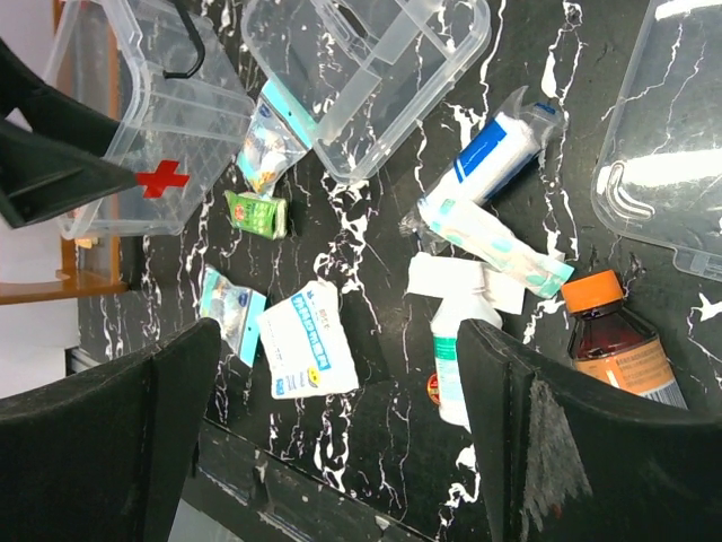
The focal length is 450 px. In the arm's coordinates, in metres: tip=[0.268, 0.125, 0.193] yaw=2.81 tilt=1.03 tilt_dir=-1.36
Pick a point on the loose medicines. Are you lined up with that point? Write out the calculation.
Loose medicines: pixel (309, 343)
Where the gripper would land, going straight down: (518, 290)
Error right in the image ≈ -0.176 m
Error up in the image ≈ -0.055 m
Image right, in the arm's axes = (cos(yaw), sin(yaw)) = (cos(2.81), sin(2.81)) = (-0.946, 0.326)
Image up, in the arm's axes = (-sin(yaw), cos(yaw)) = (-0.326, -0.946)
Move = error right * image right + error up * image up = -0.176 * (-0.946, 0.326) + (-0.055) * (-0.326, -0.946) = (0.184, -0.005) m
New position = tip + move = (0.268, 0.125) + (0.184, -0.005) = (0.452, 0.120) m
Length of the move = sqrt(0.184^2 + (-0.005)^2) = 0.184 m
Lined up (within 0.02 m)? 0.184 >= 0.02, so no
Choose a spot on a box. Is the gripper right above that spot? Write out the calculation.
Box: pixel (148, 125)
Where the gripper would land, going straight down: (518, 290)
Error right in the image ≈ -0.270 m
Error up in the image ≈ 0.128 m
Image right, in the arm's axes = (cos(yaw), sin(yaw)) = (cos(2.81), sin(2.81)) = (-0.946, 0.326)
Image up, in the arm's axes = (-sin(yaw), cos(yaw)) = (-0.326, -0.946)
Move = error right * image right + error up * image up = -0.270 * (-0.946, 0.326) + 0.128 * (-0.326, -0.946) = (0.214, -0.209) m
New position = tip + move = (0.268, 0.125) + (0.214, -0.209) = (0.482, -0.084) m
Length of the move = sqrt(0.214^2 + (-0.209)^2) = 0.299 m
Lined up (within 0.02 m)? 0.299 >= 0.02, so no
